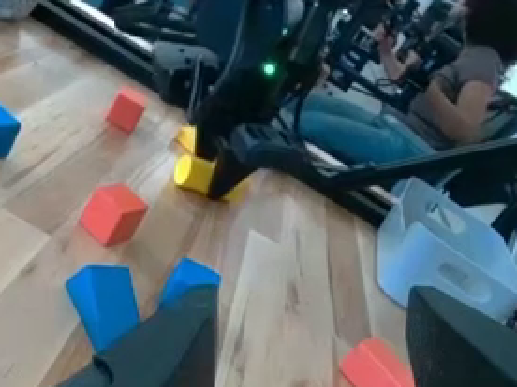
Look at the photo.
Which way would a fan aimed from the red-orange cube at (117, 208) at the blue bar-shaped block at (199, 272) push the air, right or left as seen by the camera? Answer in JSON.
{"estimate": "right"}
For someone standing opposite the camera and facing it, is the blue bar-shaped block at (199, 272) to their right or left of the red-orange cube at (117, 208)? Answer in JSON.
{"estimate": "left"}
If a printer prints this photo starting from its bottom edge, which of the blue bar-shaped block at (199, 272) or the red-orange cube at (117, 208) gets printed first? Answer in JSON.
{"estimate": "the blue bar-shaped block"}
